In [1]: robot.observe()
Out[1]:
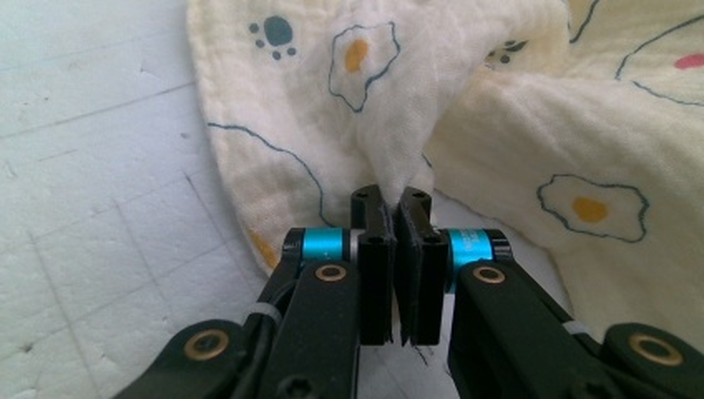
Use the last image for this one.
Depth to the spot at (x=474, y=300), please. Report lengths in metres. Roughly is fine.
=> 0.06 meters
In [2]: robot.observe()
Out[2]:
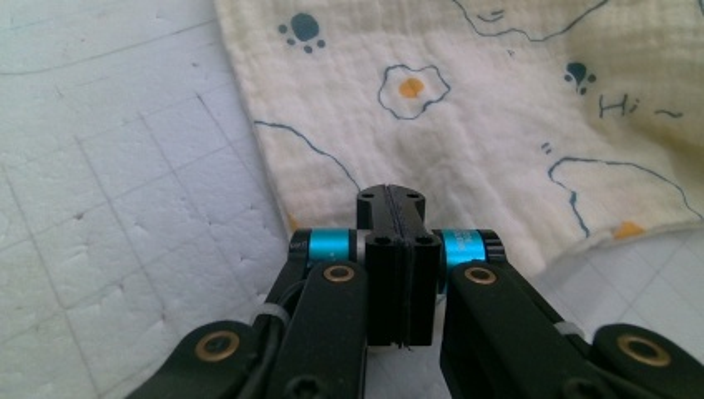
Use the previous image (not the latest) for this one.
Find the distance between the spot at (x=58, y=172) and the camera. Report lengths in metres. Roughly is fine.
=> 0.10 meters
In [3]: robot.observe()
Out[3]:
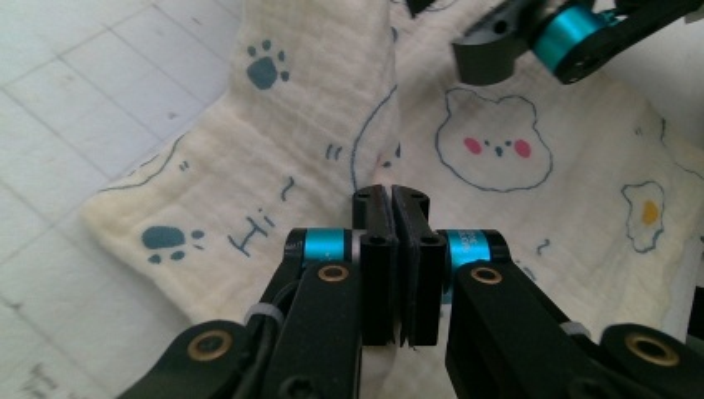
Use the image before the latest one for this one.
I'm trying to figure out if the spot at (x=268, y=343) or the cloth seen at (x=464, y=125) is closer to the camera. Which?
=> The spot at (x=268, y=343)
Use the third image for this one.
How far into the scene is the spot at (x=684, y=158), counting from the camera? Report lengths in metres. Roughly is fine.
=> 0.18 meters
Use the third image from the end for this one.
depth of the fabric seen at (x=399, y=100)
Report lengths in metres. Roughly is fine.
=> 0.09 meters
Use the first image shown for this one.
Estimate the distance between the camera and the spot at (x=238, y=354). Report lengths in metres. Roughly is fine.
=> 0.05 meters
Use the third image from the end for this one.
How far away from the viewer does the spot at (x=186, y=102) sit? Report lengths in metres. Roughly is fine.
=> 0.12 meters
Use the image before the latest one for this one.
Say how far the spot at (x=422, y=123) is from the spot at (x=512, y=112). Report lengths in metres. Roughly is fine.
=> 0.04 meters
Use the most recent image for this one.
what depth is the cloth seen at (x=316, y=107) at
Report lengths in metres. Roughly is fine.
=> 0.10 meters
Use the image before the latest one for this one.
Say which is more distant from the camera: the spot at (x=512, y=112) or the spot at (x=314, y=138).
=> The spot at (x=512, y=112)
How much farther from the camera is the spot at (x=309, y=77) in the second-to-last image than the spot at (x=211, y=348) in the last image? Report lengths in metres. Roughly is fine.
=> 0.08 meters
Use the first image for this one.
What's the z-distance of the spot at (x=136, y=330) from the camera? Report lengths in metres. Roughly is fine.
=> 0.09 meters
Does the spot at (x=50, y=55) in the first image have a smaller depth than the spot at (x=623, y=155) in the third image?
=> Yes
